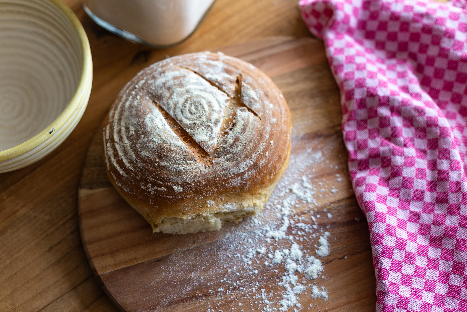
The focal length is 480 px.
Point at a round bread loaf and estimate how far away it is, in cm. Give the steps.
Position in the image: (197, 141)
Endpoints: (111, 181), (285, 102)
Span in pixels = sqrt((285 - 111)^2 + (181 - 102)^2) = 191 px
Physical span: about 20.0 cm
Depth = focal length * physical span / span in pixels = 480 * 20.0 / 191 = 50.3 cm
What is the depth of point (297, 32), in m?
0.636
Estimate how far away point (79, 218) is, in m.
0.522
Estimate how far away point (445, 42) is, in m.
0.565
